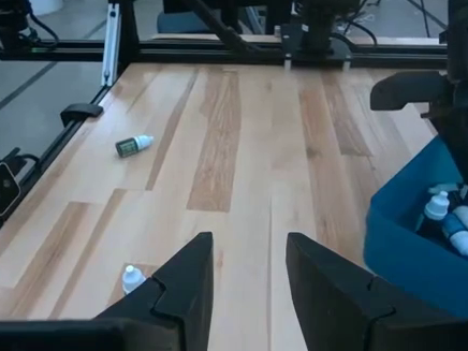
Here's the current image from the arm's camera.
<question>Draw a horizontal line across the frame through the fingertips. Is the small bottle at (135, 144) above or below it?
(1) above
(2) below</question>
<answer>1</answer>
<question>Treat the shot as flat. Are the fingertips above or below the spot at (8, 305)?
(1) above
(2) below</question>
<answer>1</answer>
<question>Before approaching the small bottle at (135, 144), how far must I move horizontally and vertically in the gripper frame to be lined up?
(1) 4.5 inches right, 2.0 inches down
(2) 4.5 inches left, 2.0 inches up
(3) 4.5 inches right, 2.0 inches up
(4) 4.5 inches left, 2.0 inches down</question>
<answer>4</answer>
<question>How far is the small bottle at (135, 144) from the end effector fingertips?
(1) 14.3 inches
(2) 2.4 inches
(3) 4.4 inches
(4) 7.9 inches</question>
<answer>1</answer>
